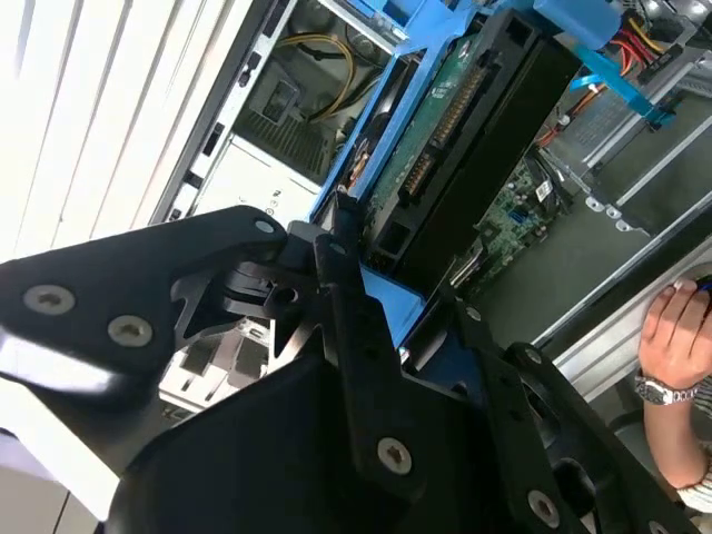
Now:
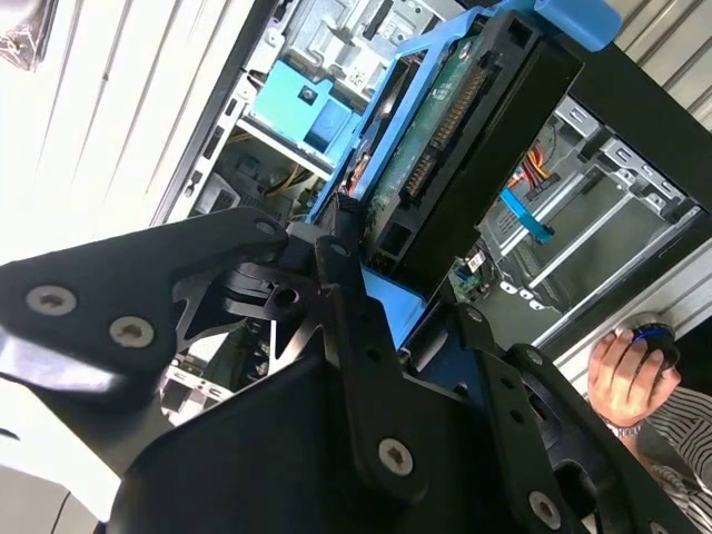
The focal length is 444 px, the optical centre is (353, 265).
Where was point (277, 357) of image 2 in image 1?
on the gripper
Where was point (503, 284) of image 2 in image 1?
[588, 200]
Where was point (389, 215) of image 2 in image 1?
moved
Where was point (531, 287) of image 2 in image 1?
[618, 205]
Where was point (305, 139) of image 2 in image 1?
[385, 9]
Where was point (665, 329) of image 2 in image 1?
out of view
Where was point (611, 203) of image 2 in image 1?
[696, 122]
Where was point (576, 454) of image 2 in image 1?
on the gripper
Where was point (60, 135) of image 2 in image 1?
[82, 56]
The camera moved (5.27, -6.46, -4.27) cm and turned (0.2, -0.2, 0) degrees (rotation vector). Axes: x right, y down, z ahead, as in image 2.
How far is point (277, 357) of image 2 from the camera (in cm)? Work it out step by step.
Match in image 1: it moves with the camera, so can't triangulate
Estimated depth ≈ 10.5 cm
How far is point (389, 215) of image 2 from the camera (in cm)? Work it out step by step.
Match in image 1: it moved, so can't triangulate
Estimated depth ≈ 12.6 cm
